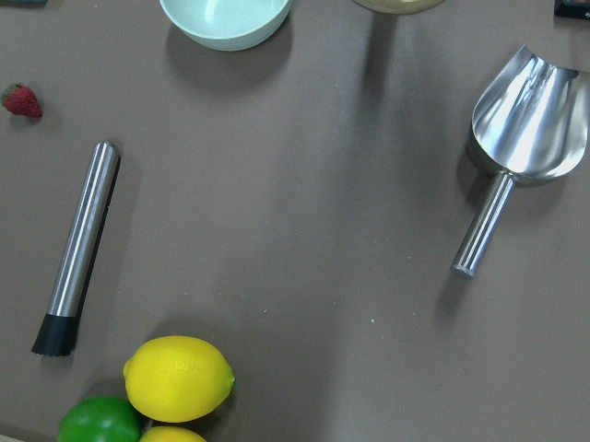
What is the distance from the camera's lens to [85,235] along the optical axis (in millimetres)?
401

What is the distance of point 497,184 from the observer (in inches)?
13.65

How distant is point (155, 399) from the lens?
1.076 feet

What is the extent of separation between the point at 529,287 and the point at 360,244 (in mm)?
150

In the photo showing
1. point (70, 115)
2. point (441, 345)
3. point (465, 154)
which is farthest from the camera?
point (70, 115)

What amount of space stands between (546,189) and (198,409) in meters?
0.355

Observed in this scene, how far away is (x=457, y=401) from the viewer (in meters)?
0.360

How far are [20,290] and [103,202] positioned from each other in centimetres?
12.0

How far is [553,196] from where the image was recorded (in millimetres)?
385

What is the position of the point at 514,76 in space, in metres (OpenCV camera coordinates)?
(0.198, -0.129, 0.385)

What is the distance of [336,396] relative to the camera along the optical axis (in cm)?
36.9

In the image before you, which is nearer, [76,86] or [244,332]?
[244,332]

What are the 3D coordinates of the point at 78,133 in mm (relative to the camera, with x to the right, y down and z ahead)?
(-226, -90, 444)

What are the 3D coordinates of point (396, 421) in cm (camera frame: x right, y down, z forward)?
(8.5, 17.1, 36.1)

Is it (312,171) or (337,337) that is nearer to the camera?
(337,337)

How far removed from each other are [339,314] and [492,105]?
0.752ft

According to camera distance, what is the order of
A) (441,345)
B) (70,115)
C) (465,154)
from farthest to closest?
(70,115) → (465,154) → (441,345)

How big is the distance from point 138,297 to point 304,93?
257 mm

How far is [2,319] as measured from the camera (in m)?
0.412

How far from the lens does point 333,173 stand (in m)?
0.409

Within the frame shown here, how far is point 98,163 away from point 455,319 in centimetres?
36.3

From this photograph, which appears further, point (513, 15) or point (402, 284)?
point (513, 15)

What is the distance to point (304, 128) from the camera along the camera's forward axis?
0.421 m
